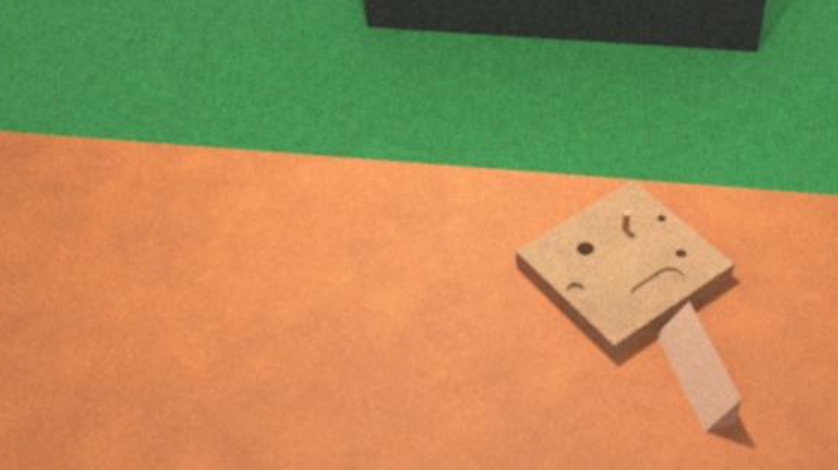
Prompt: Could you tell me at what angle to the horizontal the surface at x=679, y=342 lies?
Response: 53°

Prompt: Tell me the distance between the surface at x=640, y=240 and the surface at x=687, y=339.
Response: 5.3 in

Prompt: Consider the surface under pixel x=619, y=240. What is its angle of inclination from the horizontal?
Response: 0°

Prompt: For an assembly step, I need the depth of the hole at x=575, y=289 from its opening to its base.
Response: 0.2 in

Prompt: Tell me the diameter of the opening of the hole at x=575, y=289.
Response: 0.7 in

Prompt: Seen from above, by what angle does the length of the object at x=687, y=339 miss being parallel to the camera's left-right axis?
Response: 76°

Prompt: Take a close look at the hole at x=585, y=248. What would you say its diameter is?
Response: 0.7 in

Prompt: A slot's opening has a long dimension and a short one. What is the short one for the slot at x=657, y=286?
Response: 1.2 in

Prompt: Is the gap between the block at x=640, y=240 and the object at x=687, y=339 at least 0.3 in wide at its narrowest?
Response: Nope

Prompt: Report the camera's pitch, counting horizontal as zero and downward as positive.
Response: 48°

